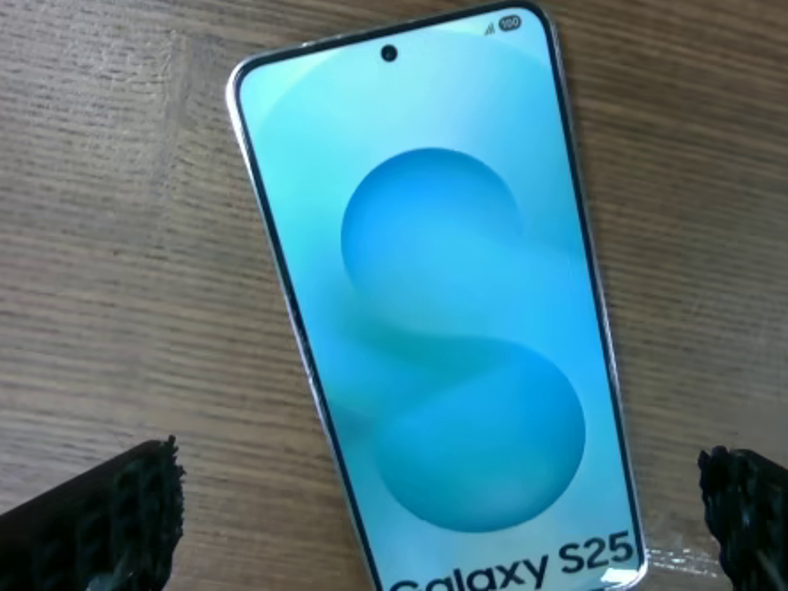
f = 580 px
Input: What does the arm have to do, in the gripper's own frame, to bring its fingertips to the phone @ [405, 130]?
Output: Left: 1.0 centimetres; up: 4.5 centimetres; forward: 5.5 centimetres
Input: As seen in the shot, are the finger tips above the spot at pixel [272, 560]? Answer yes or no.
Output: Yes
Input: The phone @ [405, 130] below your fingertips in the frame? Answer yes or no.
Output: No
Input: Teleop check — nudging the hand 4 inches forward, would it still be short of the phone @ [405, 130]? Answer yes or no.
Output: No
